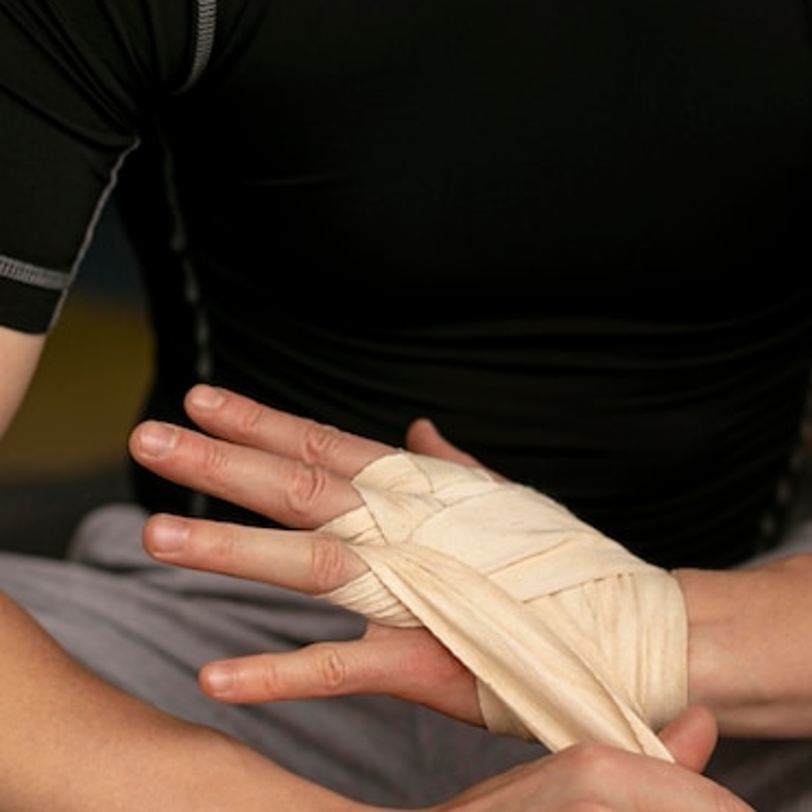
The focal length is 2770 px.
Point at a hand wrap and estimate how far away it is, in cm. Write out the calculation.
Pixel: (520, 603)
Edge pixels: (354, 485), (682, 708)
Apparent size = sqrt((682 - 354)^2 + (708 - 485)^2) = 397 px
True size: about 12.5 cm
Depth = focal length * true size / apparent size = 2770 * 12.5 / 397 = 87.2 cm
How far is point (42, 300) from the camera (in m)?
0.916
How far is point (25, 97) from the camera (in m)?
0.893
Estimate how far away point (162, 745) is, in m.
0.878
